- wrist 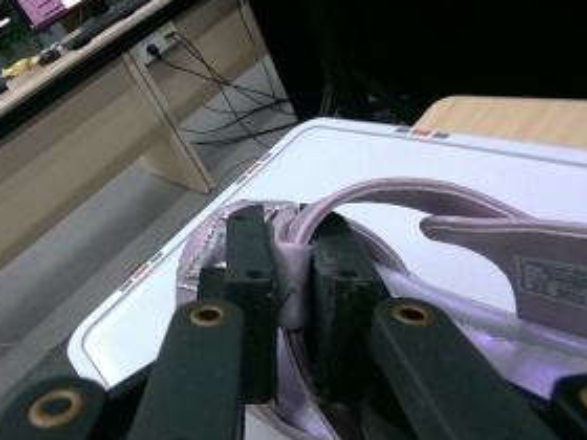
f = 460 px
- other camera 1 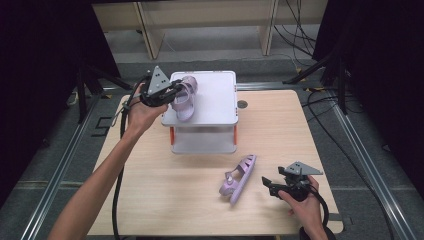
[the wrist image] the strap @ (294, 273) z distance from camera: 0.092 m.
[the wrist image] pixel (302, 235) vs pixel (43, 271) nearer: Pixel (302, 235).
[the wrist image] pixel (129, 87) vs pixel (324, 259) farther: Pixel (129, 87).
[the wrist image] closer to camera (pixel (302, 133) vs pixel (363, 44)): Pixel (302, 133).
